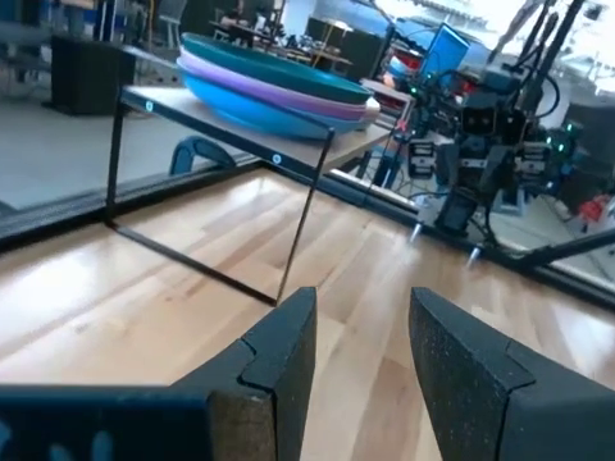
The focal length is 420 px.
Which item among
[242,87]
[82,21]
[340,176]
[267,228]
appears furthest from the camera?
[82,21]

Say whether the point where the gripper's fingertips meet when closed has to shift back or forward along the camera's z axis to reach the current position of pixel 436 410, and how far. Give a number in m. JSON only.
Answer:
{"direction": "back", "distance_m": 0.024}

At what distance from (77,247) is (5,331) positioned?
4.70 inches

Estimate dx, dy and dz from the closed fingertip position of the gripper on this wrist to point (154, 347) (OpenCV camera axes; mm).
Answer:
(-130, 68, 206)

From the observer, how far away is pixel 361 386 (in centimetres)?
33.9

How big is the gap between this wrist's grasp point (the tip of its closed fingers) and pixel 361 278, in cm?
40.9

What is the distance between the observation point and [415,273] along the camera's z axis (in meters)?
0.572

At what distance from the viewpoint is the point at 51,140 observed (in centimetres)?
287.2

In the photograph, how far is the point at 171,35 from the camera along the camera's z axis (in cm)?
441.5

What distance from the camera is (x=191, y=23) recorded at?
431.6 cm

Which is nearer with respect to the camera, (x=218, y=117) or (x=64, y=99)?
(x=218, y=117)

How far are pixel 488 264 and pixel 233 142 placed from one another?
0.524 m

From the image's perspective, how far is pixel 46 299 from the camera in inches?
12.96

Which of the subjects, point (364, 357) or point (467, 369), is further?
point (364, 357)

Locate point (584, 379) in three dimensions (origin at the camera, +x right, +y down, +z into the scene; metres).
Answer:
(0.042, 0.022, 0.059)

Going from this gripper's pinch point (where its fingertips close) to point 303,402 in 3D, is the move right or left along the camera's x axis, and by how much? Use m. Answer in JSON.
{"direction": "left", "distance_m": 0.017}

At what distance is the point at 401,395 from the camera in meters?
0.343

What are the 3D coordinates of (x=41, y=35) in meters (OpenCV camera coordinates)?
(-2.051, -1.511, 3.313)

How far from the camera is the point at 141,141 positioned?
132.42 inches

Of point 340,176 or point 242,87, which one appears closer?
point 242,87

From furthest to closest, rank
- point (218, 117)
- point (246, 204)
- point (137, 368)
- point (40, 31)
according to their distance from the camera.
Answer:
point (40, 31) → point (246, 204) → point (218, 117) → point (137, 368)

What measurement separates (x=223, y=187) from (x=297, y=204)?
0.395ft

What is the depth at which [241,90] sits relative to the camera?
1.144 feet

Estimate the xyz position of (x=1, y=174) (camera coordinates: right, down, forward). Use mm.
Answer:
(-1606, -293, 2262)

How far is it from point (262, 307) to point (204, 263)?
8.6 cm

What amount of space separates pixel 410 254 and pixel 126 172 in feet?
8.292

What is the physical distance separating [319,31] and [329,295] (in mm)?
3921
